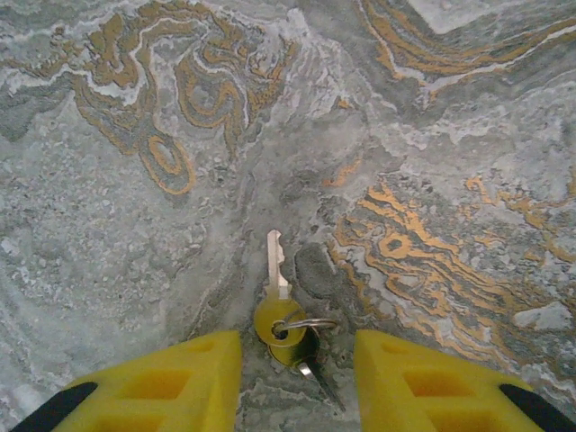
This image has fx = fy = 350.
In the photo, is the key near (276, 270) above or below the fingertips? above
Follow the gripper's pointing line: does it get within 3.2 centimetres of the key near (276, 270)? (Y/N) Y
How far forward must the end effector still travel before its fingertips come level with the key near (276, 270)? 0.009 metres
